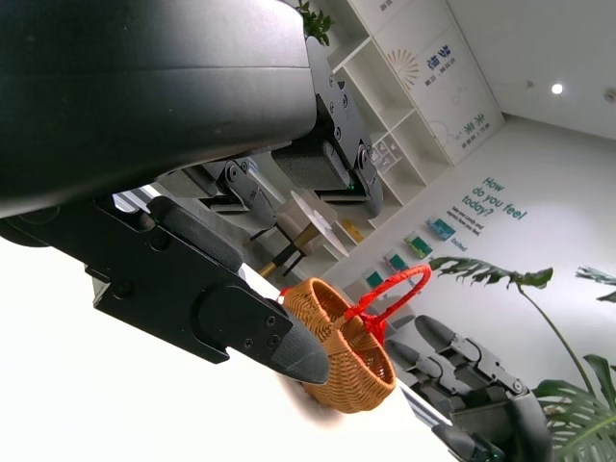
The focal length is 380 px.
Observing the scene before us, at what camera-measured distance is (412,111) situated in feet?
12.974

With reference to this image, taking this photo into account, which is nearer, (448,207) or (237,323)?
(237,323)

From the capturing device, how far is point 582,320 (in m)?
2.544

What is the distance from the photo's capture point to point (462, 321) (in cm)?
309.4

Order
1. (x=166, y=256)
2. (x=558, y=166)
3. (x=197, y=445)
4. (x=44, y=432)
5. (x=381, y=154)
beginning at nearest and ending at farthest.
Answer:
(x=166, y=256), (x=44, y=432), (x=197, y=445), (x=558, y=166), (x=381, y=154)

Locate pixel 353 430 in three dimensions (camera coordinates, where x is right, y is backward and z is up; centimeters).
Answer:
(5.5, -51.7, -27.2)

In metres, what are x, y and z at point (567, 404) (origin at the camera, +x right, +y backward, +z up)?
(0.941, -1.397, -0.644)

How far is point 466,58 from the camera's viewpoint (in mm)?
3736

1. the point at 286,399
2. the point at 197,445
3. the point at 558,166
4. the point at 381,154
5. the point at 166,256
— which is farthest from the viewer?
the point at 381,154

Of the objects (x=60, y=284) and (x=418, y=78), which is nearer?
(x=60, y=284)

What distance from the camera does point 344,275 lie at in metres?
4.327

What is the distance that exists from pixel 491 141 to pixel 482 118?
0.266 metres

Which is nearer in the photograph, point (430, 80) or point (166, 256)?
point (166, 256)

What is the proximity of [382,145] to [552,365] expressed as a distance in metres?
2.685

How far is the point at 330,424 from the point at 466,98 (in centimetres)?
411.0

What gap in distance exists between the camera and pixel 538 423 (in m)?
0.301

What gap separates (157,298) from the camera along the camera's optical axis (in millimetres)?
92

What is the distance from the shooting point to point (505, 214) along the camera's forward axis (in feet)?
11.200

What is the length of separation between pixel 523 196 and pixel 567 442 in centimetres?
257.0

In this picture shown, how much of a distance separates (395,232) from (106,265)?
4.235 m

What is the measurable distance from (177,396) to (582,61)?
3463mm

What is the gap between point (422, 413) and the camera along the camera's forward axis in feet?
2.835

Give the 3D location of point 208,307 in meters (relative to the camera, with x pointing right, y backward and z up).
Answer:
(-0.027, -0.098, -0.020)
